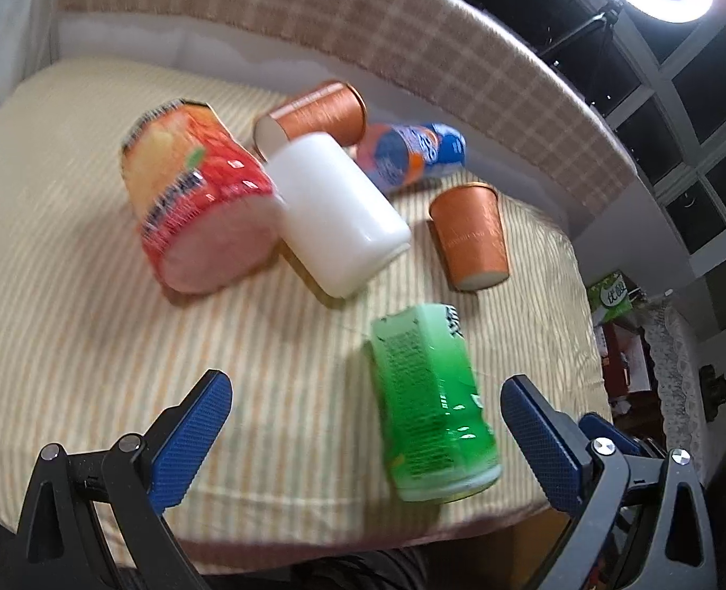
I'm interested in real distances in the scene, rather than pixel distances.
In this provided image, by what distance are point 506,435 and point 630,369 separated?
769mm

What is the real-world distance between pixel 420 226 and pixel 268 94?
0.747 feet

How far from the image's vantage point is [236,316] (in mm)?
193

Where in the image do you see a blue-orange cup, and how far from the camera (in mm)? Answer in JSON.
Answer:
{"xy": [410, 152], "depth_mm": 263}

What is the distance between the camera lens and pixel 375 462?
7.52 inches

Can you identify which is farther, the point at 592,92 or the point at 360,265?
the point at 592,92

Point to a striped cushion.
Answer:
[44, 319]

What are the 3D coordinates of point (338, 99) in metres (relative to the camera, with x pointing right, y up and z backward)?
(-0.021, 0.166, -0.241)

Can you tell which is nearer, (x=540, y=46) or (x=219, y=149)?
(x=219, y=149)

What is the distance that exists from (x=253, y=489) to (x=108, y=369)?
0.106m

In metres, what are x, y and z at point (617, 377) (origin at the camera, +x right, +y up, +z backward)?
(0.596, -0.200, -0.577)

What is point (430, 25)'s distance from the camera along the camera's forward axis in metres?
0.254

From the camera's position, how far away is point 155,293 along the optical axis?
0.172m

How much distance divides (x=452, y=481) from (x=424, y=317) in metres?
0.095

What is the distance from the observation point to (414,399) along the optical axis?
6.93 inches

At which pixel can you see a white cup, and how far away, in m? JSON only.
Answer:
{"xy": [337, 212], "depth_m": 0.185}

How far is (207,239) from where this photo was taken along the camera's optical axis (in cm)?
14.2

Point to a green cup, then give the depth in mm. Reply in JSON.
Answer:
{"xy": [432, 403], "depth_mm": 169}

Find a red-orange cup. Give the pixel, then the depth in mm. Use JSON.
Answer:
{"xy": [197, 197], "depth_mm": 125}

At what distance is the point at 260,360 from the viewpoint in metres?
0.188

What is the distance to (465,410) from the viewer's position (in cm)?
16.6

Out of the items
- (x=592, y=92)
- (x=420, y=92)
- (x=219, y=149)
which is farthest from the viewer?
(x=592, y=92)
